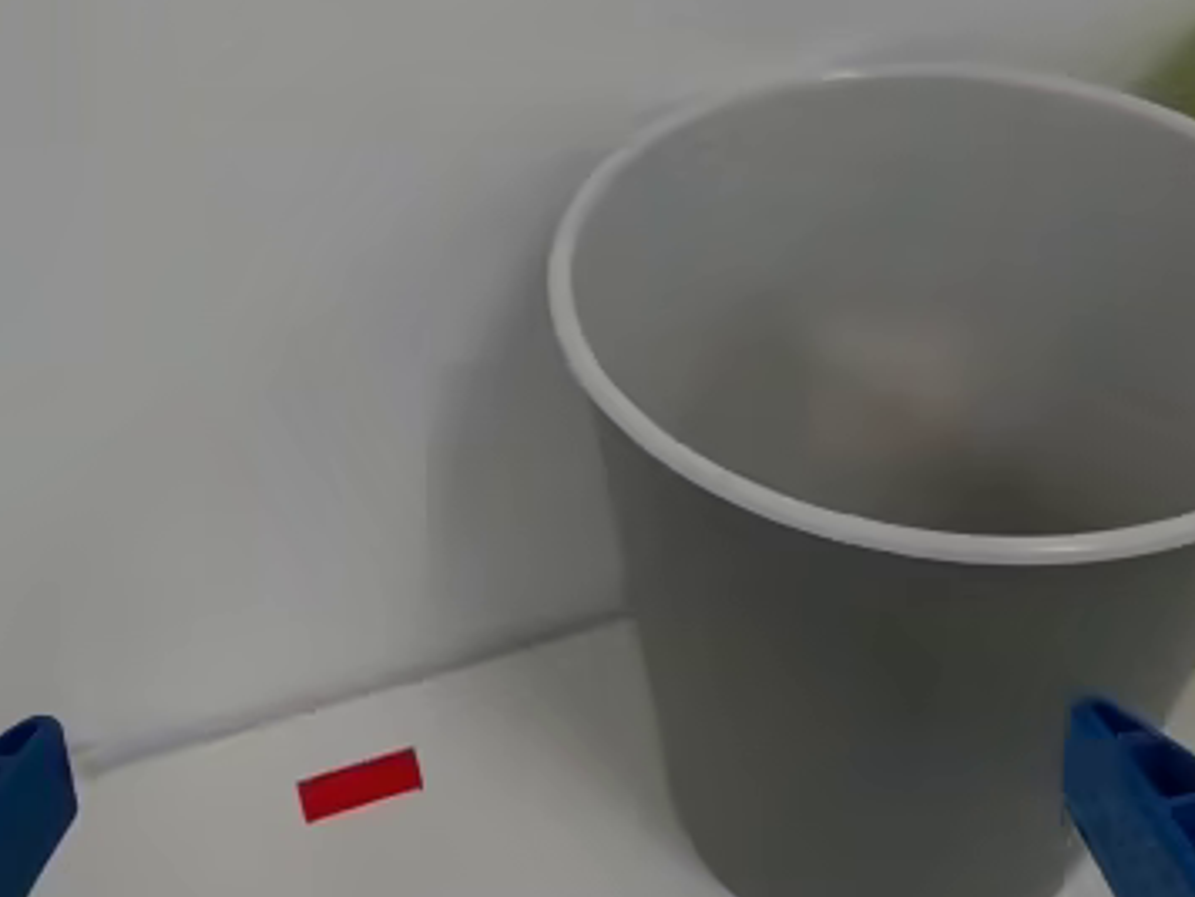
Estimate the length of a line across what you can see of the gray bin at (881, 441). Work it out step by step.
Actual size ≈ 25.7 cm
Edges: (668, 764), (1117, 94)
Size in pixels = √((1117 - 668)² + (764 - 94)²) = 807 px
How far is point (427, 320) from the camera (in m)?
0.430
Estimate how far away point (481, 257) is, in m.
0.422
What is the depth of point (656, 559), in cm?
34.5
